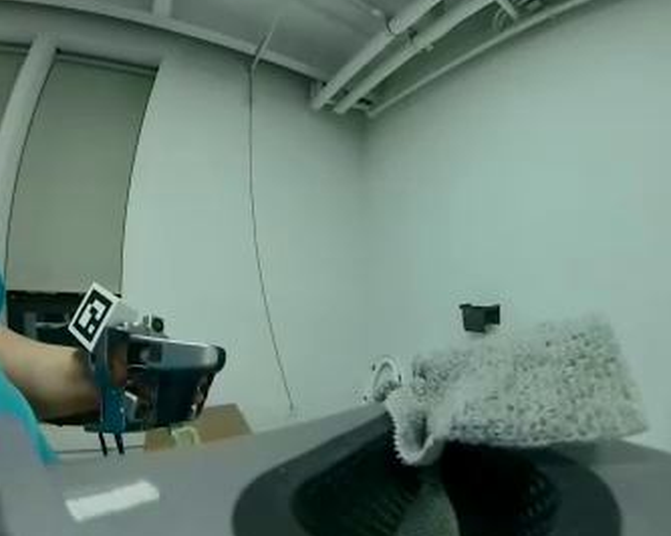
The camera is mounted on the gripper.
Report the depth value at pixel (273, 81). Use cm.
Approximately 204.1 centimetres.

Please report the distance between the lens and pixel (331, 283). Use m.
Approximately 2.151 metres.

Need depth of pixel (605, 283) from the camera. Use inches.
Approximately 33.2 inches.

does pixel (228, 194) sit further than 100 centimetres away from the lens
Yes.

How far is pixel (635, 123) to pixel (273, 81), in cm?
Approximately 220.7 centimetres.

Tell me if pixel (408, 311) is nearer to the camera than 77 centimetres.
No.

